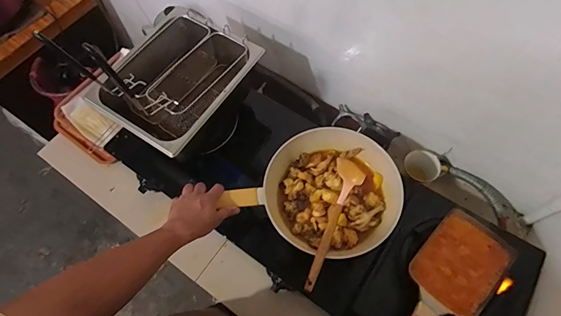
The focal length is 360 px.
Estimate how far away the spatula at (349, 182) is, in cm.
74.3
